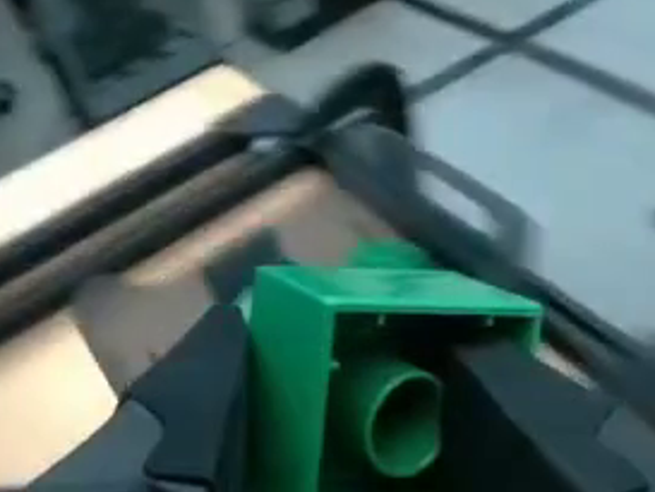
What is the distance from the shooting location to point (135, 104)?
228.2cm

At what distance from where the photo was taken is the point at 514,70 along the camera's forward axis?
81.08 inches

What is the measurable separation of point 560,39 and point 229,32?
3.597ft

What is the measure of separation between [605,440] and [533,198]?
5.458ft

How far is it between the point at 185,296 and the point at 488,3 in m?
2.160

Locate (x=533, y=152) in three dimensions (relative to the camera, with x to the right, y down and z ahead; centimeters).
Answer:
(46.6, -21.4, 178.8)

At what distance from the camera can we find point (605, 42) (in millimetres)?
2066

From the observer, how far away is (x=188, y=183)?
1.850 ft

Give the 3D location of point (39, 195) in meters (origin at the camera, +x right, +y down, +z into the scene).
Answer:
(-0.230, -0.040, 0.607)

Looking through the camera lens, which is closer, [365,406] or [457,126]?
[365,406]

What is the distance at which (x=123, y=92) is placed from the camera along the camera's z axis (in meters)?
2.243

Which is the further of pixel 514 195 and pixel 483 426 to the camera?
pixel 514 195

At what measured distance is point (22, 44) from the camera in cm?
283.9

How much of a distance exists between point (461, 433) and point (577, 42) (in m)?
2.184

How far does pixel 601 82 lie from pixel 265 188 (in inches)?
63.27

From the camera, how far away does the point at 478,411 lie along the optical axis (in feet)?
0.272

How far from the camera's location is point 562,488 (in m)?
0.065

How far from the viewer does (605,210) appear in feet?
5.275

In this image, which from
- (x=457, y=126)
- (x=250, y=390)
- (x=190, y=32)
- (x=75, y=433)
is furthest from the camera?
(x=190, y=32)

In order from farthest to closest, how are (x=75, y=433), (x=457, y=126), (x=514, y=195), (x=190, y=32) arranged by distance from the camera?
(x=190, y=32)
(x=457, y=126)
(x=514, y=195)
(x=75, y=433)

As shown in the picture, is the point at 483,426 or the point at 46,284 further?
the point at 46,284

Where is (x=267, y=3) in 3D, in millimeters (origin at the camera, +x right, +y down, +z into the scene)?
(-192, -768, 2424)

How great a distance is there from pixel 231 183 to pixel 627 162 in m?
1.369
